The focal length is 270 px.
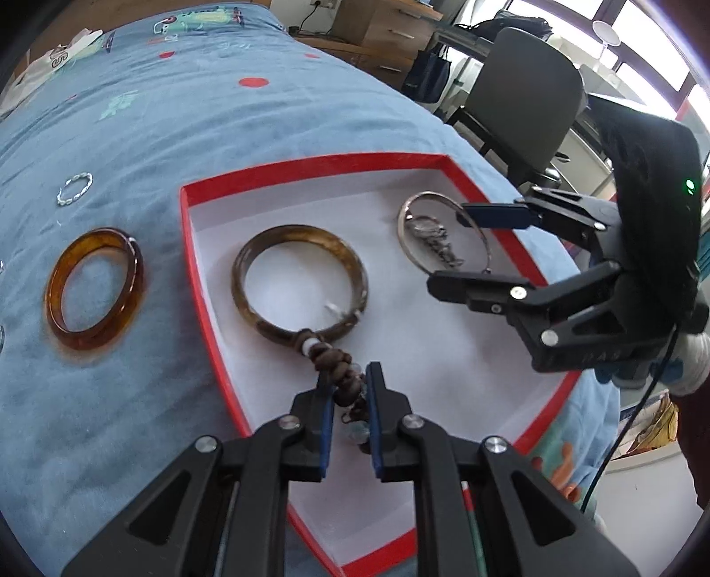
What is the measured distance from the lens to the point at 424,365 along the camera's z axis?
0.15 meters

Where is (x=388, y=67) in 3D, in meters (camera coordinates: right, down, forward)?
(0.226, -1.416, 1.205)

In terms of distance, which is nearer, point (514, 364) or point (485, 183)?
point (514, 364)

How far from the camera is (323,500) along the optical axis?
103 mm

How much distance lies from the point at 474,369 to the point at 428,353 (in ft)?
0.12

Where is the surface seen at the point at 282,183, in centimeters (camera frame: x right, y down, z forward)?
(-4.3, -7.2, 15.5)

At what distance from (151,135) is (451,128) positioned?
0.45m

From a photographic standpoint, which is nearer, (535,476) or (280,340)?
(535,476)

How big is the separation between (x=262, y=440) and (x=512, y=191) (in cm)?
40.8

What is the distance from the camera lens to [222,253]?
0.14 meters

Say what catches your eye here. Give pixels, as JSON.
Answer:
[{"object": "red box", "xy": [202, 284]}, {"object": "grey chair", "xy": [524, 89]}, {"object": "amber bangle", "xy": [95, 289]}, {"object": "dark brown bangle", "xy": [301, 284]}, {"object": "brown bead bracelet", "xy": [337, 363]}, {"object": "thin silver bangle", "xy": [443, 235]}]

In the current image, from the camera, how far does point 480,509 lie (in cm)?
4.9

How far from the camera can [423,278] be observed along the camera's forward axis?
180 millimetres

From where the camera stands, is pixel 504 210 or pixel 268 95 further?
pixel 268 95

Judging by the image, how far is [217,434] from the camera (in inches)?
3.95

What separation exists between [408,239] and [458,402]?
0.12 metres

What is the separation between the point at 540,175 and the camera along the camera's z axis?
73.4 centimetres

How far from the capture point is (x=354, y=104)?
0.929 ft
